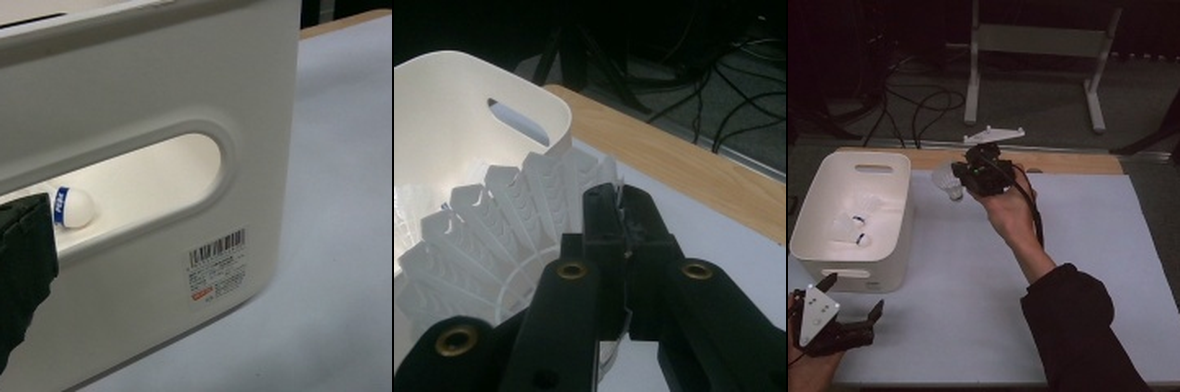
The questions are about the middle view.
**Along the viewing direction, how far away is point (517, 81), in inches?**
11.0 inches

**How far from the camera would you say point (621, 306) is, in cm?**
8.0 centimeters

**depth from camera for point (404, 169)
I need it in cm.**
35.1 centimeters

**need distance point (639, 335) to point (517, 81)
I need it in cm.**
24.5 centimeters

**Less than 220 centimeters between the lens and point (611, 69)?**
yes

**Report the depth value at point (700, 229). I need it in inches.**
14.1 inches

